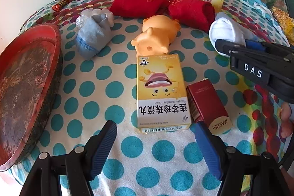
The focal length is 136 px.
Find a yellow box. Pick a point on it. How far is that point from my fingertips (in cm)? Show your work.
Where the fingertips would meet: pixel (154, 120), depth ≈ 13.1 cm
Yellow box: pixel (160, 92), depth ≈ 13.4 cm
Forward = object depth − fingertip depth = 13.4 − 13.1 = 0.3 cm
Right of the fingertips ≈ 0.6 cm
Down from the fingertips ≈ -2.8 cm
Distance = √(forward² + right² + down²) = √(0.3² + 0.6² + (-2.8)²) = 2.9 cm
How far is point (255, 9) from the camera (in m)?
0.30
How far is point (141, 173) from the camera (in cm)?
12.1
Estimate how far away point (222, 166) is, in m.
0.06
